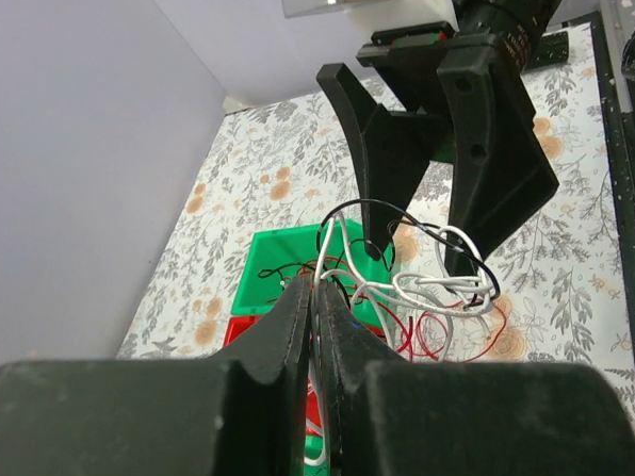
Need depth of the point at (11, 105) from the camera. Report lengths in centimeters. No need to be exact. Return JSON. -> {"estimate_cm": 58}
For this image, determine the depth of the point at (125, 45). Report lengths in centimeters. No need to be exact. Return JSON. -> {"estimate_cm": 75}
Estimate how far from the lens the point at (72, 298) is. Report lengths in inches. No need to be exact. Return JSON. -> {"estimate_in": 25}
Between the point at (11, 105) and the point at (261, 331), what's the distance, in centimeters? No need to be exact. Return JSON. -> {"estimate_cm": 68}
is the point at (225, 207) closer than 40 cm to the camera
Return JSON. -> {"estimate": false}
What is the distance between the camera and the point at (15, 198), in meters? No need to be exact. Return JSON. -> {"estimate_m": 0.58}
